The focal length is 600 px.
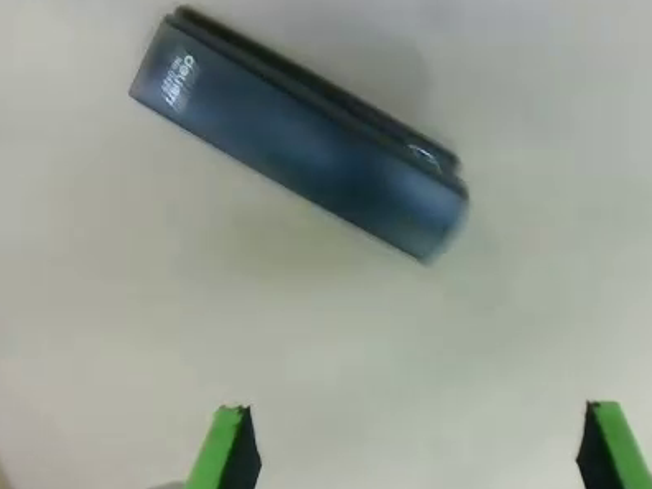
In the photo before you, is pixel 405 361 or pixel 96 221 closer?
pixel 96 221

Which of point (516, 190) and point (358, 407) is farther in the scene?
point (358, 407)

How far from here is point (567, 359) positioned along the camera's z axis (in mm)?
275

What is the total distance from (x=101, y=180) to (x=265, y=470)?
16.9cm

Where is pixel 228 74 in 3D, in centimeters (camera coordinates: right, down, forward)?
(-3.1, -5.3, 17.8)

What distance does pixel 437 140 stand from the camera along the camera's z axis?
22.7cm

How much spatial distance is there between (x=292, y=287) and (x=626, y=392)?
0.635 ft

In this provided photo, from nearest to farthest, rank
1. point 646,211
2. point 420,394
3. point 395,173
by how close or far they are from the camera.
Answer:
point 395,173, point 646,211, point 420,394

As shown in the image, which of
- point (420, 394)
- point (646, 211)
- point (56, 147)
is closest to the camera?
point (56, 147)

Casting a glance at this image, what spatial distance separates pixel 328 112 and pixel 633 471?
13.5 centimetres

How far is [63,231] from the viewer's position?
0.233 metres

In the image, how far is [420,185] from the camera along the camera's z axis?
0.609 feet

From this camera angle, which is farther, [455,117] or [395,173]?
[455,117]

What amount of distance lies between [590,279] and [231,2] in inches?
7.77

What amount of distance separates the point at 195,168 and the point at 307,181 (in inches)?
2.31

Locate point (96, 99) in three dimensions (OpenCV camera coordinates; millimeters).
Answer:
(-89, -56, 212)

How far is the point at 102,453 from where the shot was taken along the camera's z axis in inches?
11.18

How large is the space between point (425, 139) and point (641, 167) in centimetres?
10.1

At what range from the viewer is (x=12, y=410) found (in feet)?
0.886

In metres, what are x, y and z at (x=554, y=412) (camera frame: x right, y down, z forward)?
(0.121, 0.090, 0.290)

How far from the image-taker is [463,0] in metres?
0.205

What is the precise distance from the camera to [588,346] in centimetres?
27.3

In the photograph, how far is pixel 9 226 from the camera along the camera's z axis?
230mm
